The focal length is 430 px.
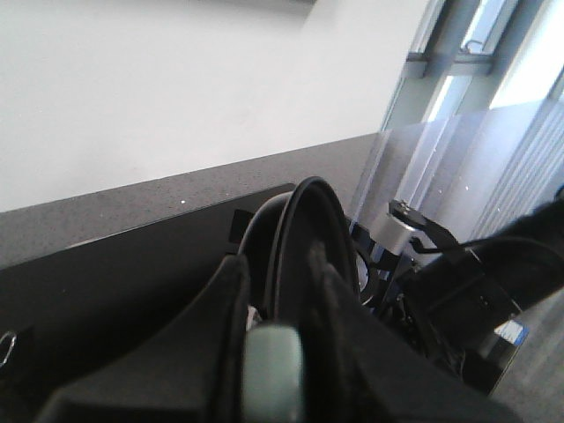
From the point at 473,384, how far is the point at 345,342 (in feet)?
1.478

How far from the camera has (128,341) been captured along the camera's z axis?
391 millimetres

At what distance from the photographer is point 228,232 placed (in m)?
0.600

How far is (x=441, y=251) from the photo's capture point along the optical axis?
12.55 inches

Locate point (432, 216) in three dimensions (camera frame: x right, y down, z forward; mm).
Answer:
(276, 45, 799)

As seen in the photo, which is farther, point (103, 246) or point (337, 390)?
point (103, 246)

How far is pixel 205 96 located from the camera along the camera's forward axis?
25.82 inches

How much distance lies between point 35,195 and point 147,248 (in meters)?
0.157

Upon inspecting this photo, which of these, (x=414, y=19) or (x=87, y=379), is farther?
(x=414, y=19)

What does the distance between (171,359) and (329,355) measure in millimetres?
29

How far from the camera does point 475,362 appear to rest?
1.568ft

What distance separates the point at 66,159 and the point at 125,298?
0.213 m

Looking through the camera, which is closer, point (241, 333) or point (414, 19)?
point (241, 333)

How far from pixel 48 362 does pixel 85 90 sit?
30.8 cm

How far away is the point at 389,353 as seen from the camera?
0.074 m

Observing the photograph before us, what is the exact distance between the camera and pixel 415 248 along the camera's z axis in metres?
0.315

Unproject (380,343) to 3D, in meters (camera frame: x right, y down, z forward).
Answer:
(0.017, 0.027, 0.078)

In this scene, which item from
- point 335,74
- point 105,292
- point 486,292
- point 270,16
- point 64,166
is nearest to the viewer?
point 486,292

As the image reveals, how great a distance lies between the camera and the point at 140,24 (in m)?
0.524

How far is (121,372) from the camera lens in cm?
6.3

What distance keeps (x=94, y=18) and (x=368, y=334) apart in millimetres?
509

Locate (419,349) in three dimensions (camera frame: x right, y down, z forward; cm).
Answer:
(9.2, 10.6, 29.3)

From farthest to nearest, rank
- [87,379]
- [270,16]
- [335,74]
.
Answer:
[335,74] > [270,16] > [87,379]
